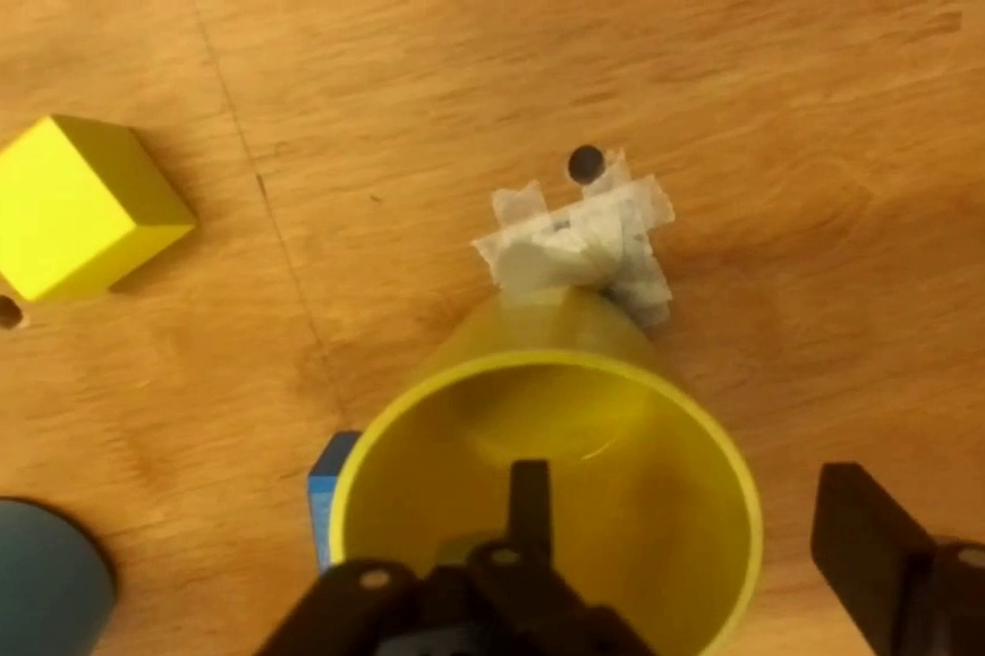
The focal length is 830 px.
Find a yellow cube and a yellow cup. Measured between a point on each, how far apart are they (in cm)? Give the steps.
Yellow cube: pixel (64, 216), depth ≈ 18.3 cm
Yellow cup: pixel (640, 510), depth ≈ 19.9 cm
Offset across the image ≈ 14.5 cm
Depth offset = 19.9 - 18.3 = 1.6 cm
Distance = √(offset across the image² + depth offset²) = √(14.5² + 1.6²) = 14.6 cm
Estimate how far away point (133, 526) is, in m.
0.249
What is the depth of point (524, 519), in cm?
13.9
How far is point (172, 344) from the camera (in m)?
0.226
